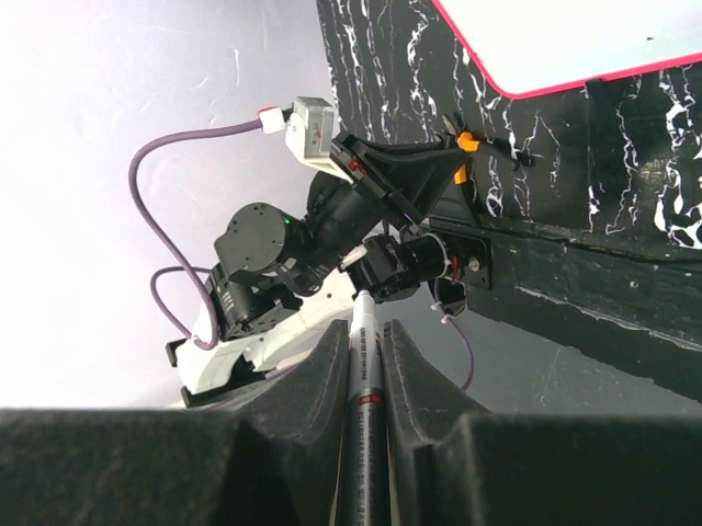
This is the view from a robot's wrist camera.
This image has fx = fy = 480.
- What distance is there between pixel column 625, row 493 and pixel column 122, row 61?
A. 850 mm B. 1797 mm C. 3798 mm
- A
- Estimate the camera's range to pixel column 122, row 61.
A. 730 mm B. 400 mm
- A
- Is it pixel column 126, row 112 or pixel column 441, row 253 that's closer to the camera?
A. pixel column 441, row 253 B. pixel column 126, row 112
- A
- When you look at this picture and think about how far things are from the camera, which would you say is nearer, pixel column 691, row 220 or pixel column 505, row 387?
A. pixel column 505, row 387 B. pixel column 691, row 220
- B
